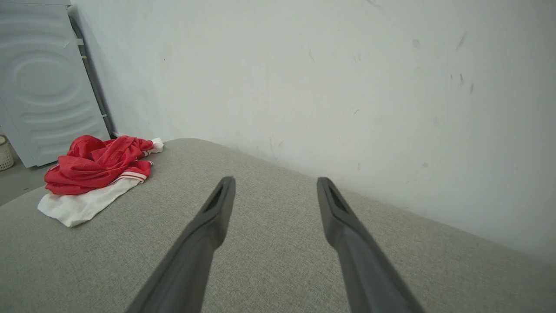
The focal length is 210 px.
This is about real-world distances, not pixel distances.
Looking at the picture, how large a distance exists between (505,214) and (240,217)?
0.46 m

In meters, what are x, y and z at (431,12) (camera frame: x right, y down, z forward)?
(0.243, -0.223, 0.322)

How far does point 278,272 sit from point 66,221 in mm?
328

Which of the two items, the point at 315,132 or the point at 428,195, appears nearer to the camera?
the point at 428,195

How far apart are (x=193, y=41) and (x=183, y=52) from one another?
0.07m

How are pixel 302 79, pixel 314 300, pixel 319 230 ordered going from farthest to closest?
1. pixel 302 79
2. pixel 319 230
3. pixel 314 300

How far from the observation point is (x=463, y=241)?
29.9 cm

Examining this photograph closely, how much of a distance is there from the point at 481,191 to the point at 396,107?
21.1cm

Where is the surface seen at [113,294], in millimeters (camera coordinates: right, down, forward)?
(-173, 147, 220)

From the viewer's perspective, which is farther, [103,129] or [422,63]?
[103,129]

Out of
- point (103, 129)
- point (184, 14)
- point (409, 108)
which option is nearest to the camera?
point (409, 108)

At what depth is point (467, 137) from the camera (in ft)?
1.16

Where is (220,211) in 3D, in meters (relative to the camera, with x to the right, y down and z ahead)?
(-0.023, 0.023, 0.089)

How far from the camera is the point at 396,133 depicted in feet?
1.38

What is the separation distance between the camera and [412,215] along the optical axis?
35.7 centimetres

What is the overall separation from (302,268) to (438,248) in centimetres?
19.1

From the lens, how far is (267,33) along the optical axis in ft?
1.67

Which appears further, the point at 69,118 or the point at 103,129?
the point at 103,129

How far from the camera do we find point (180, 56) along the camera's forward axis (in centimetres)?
74.4

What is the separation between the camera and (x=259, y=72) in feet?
1.87

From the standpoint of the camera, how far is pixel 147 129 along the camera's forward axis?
1.16m

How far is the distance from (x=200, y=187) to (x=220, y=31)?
0.46 metres

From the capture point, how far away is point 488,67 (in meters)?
0.31
